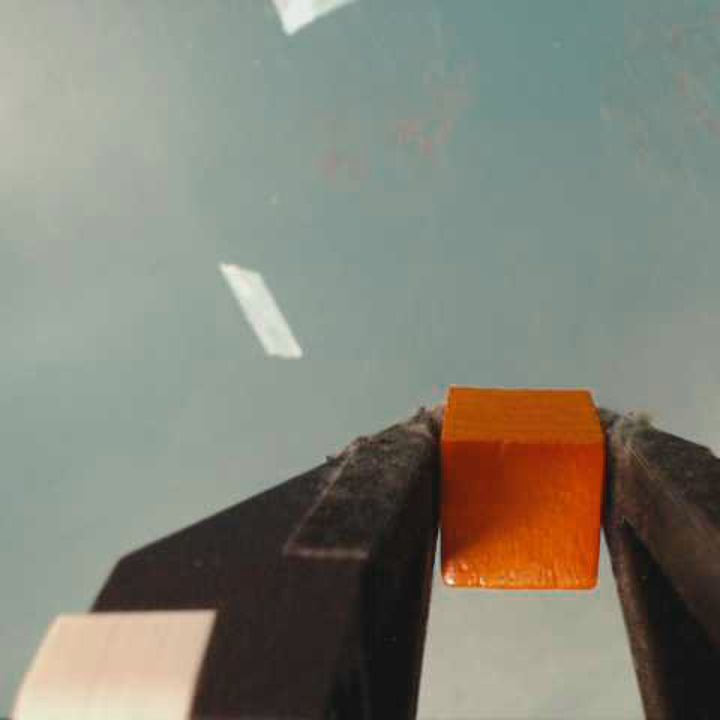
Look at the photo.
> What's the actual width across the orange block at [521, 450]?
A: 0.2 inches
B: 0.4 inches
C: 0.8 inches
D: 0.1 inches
C
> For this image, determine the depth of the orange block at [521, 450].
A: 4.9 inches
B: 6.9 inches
A
